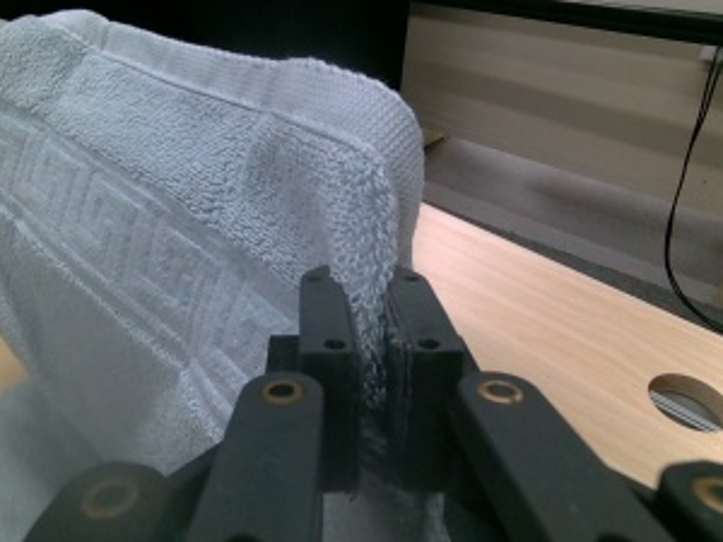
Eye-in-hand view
### How far off is the spot at pixel (100, 398) from whoever took this picture? Reply in plain English.
From where the picture was taken, the spot at pixel (100, 398) is about 186 millimeters away.

### If I'm looking through this camera, how far away is the spot at pixel (44, 121)? Reply in plain English.
The spot at pixel (44, 121) is at a depth of 210 millimeters.

### Would the spot at pixel (44, 51) be more than 300 millimeters from the camera in this shot? (yes/no)
No.

### Estimate the distance between the camera and the spot at pixel (107, 222). Reply in plain English.
The photo places the spot at pixel (107, 222) at a depth of 183 millimeters.

### how much behind the spot at pixel (369, 251) is the spot at pixel (721, 319)
Reply in plain English.
Behind the spot at pixel (369, 251), at a greater camera distance, sits the spot at pixel (721, 319), by 1316 millimeters.

### Does the gap between the lens and the spot at pixel (475, 535) exceed 36 millimeters? (yes/no)
Yes.

### How far would I have to move to get from the spot at pixel (721, 319) to the spot at pixel (100, 398) in a straight line? Reply in plain English.
The Euclidean distance from the spot at pixel (721, 319) to the spot at pixel (100, 398) measures 1606 millimeters.

